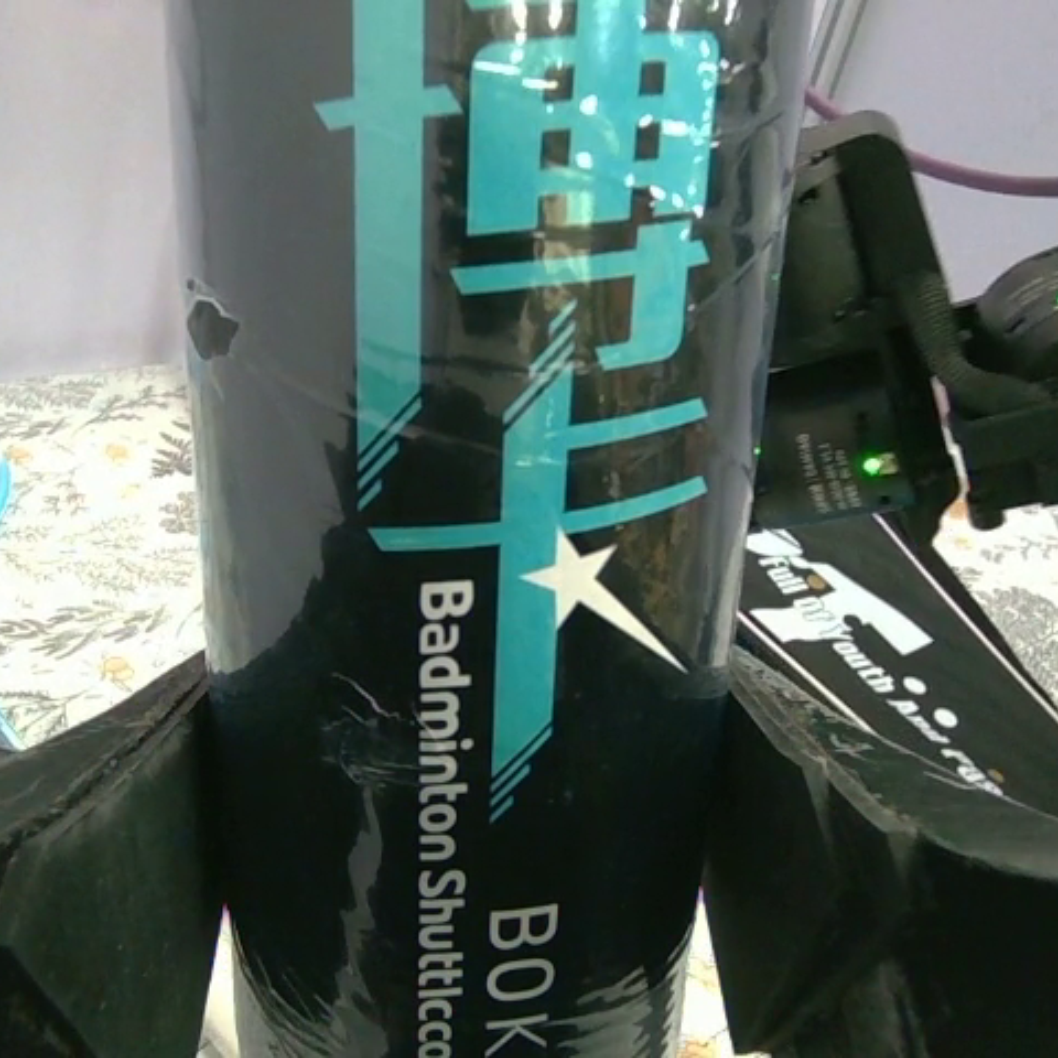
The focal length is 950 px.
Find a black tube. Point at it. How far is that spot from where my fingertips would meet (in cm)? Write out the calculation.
Where the fingertips would meet: at (482, 659), depth ≈ 14.9 cm
Black tube: at (494, 166), depth ≈ 7.5 cm
Ahead = object depth - fingertip depth = 7.5 - 14.9 = -7.4 cm
Right of the fingertips ≈ 0.2 cm
Down from the fingertips ≈ -4.8 cm
Distance = √(ahead² + right² + down²) = √((-7.4)² + 0.2² + (-4.8)²) = 8.8 cm
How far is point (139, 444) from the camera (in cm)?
62.5
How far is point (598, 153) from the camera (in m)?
0.076
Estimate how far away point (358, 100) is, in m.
0.074
